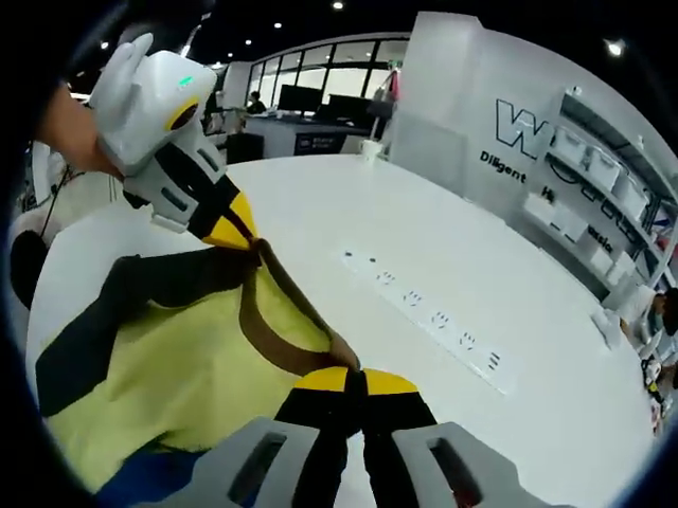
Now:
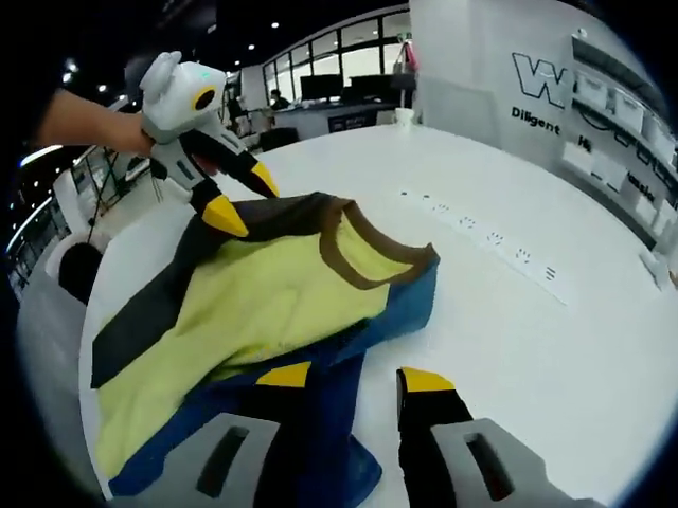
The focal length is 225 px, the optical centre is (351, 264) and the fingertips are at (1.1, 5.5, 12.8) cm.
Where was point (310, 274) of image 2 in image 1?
[233, 351]
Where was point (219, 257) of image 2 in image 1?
[143, 318]
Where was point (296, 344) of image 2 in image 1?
[218, 433]
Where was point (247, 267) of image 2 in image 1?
[171, 334]
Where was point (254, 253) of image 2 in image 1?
[178, 317]
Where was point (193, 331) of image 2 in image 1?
[121, 395]
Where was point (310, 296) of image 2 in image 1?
[232, 379]
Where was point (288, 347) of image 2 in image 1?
[212, 436]
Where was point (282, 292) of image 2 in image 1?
[205, 370]
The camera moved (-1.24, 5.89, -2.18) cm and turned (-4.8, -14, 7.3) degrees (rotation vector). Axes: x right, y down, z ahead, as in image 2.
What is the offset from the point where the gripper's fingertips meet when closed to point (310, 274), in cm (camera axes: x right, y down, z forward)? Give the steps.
In image 1: (233, 351)
Lens distortion: too large to triangulate
Depth ≈ 19.1 cm
Right of the camera = (x − centre x) × depth ÷ focal length = (310 − 351) × 19.1 ÷ 225 = -3.5 cm
Down from the camera = (y − centre y) × depth ÷ focal length = (274 − 264) × 19.1 ÷ 225 = 0.8 cm
Offset = (right, down, depth) − fingertips = (-3.5, 0.8, 19.1) − (1.1, 5.5, 12.8) = (-4.6, -4.7, 6.3) cm
Would closing now pinch that exact spot? no
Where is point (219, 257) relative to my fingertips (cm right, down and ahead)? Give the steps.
In image 1: (143, 318)
Lens distortion: too large to triangulate
Depth ≈ 20.8 cm
Right of the camera ≈ -14.0 cm
Down from the camera ≈ -0.7 cm
Offset = (right, down, depth) − fingertips = (-14.0, -0.7, 20.8) − (1.1, 5.5, 12.8) = (-15.1, -6.2, 8.0) cm
Would closing now pinch that exact spot? no
